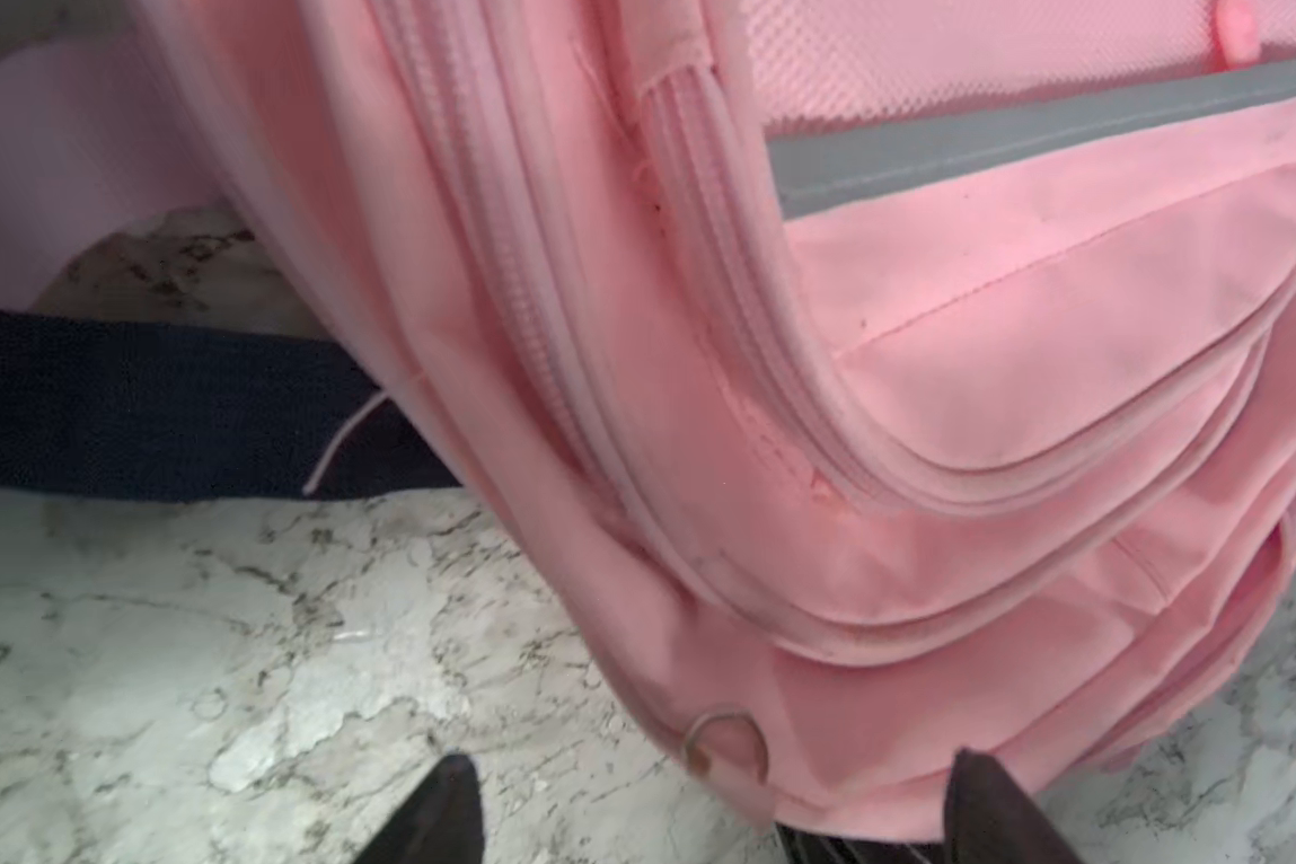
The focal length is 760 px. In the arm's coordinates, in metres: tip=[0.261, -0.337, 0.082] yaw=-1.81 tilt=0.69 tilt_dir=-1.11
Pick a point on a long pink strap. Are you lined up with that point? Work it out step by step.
Long pink strap: at (52, 153)
Spot straight below the gripper: (511, 607)
Error right in the image: about -0.068 m
Error up in the image: about 0.076 m
Image right, in the arm's axes = (cos(yaw), sin(yaw)) = (cos(-1.81), sin(-1.81)) = (-0.237, -0.972)
Image up, in the arm's axes = (-sin(yaw), cos(yaw)) = (0.972, -0.237)
Move = error right * image right + error up * image up = -0.068 * (-0.237, -0.972) + 0.076 * (0.972, -0.237) = (0.090, 0.048) m
New position = tip + move = (0.261, -0.337) + (0.090, 0.048) = (0.351, -0.289) m
Distance to move = sqrt(0.090^2 + 0.048^2) = 0.102 m
Lined up (within 0.02 m)? 0.102 >= 0.02, so no
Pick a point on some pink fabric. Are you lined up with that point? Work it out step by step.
Pink fabric: at (895, 458)
Spot straight below the gripper: (511, 607)
Error right in the image: about 0.037 m
Error up in the image: about 0.034 m
Image right, in the arm's axes = (cos(yaw), sin(yaw)) = (cos(-1.81), sin(-1.81)) = (-0.237, -0.972)
Image up, in the arm's axes = (-sin(yaw), cos(yaw)) = (0.972, -0.237)
Move = error right * image right + error up * image up = 0.037 * (-0.237, -0.972) + 0.034 * (0.972, -0.237) = (0.024, -0.044) m
New position = tip + move = (0.261, -0.337) + (0.024, -0.044) = (0.285, -0.381) m
Distance to move = sqrt(0.024^2 + (-0.044)^2) = 0.050 m
Lined up (within 0.02 m)? 0.050 >= 0.02, so no
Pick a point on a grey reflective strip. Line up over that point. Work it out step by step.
Grey reflective strip: at (834, 167)
Spot straight below the gripper: (511, 607)
Error right in the image: about 0.028 m
Error up in the image: about 0.075 m
Image right, in the arm's axes = (cos(yaw), sin(yaw)) = (cos(-1.81), sin(-1.81)) = (-0.237, -0.972)
Image up, in the arm's axes = (-sin(yaw), cos(yaw)) = (0.972, -0.237)
Move = error right * image right + error up * image up = 0.028 * (-0.237, -0.972) + 0.075 * (0.972, -0.237) = (0.066, -0.045) m
New position = tip + move = (0.261, -0.337) + (0.066, -0.045) = (0.327, -0.382) m
Distance to move = sqrt(0.066^2 + (-0.045)^2) = 0.080 m
Lined up before the move (within 0.02 m)? 0.080 >= 0.02, so no
